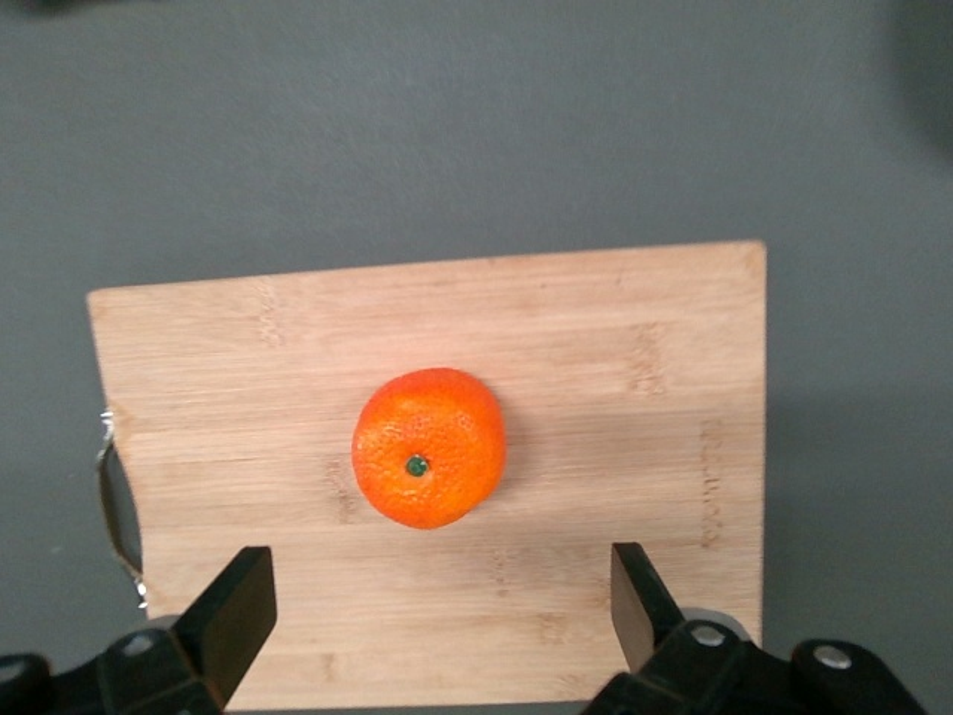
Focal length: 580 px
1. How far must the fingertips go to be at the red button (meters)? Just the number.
red button not found
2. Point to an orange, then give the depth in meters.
429,446, 0.237 meters
